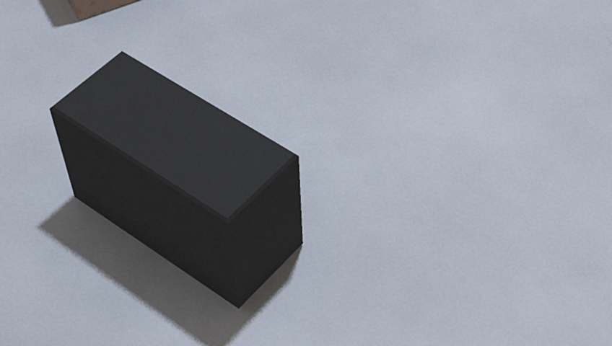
**Can you tell how far the spot at pixel (96,101) is from the camera?**
318 mm

**Could you work out the distance between the spot at pixel (166,249) and the box located at (181,176)?**
34 mm

**Quick one: depth of the box located at (181,176)?**
300 mm

**How far does the camera sit from the spot at pixel (162,117)?**
314 mm

